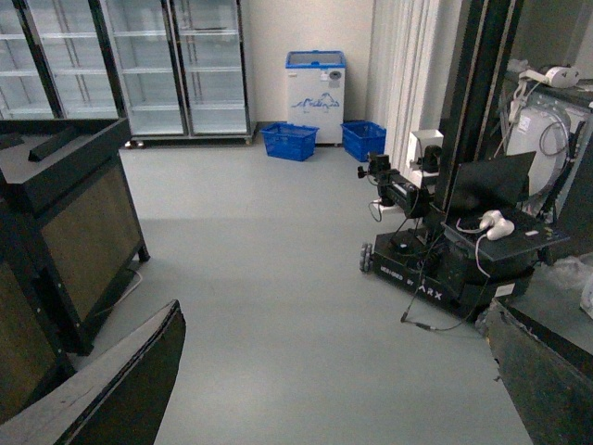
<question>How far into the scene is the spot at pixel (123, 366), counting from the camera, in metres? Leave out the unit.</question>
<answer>0.074</answer>
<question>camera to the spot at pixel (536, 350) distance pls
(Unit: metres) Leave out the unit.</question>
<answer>0.080</answer>
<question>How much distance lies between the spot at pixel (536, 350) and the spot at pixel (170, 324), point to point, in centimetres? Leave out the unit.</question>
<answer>8.5</answer>
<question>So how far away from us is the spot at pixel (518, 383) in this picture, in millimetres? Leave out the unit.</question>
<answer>87</answer>
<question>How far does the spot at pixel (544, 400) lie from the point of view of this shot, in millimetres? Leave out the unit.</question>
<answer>79</answer>
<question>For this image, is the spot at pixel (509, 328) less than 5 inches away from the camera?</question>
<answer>yes</answer>
